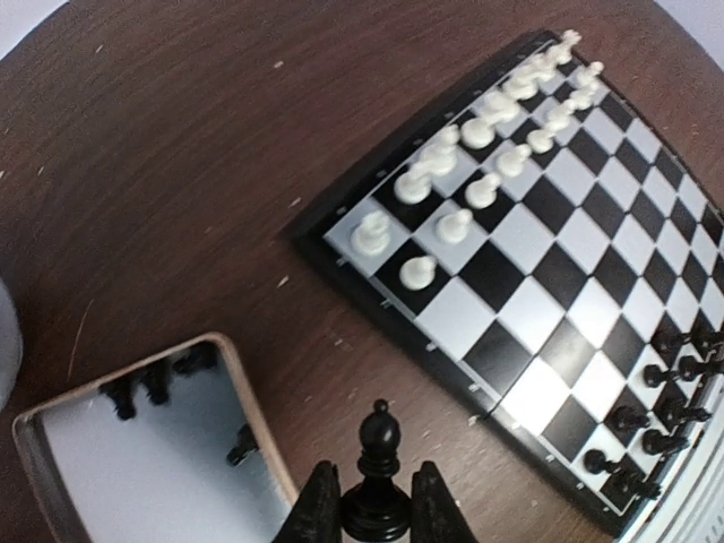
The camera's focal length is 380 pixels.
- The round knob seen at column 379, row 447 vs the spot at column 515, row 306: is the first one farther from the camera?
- Nope
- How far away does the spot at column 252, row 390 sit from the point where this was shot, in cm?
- 19.3 cm
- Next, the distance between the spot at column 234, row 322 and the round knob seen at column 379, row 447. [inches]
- 5.6 in
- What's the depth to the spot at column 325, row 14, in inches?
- 9.9 in
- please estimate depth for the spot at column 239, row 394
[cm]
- 17.9 cm
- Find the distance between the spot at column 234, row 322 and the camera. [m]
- 0.199 m
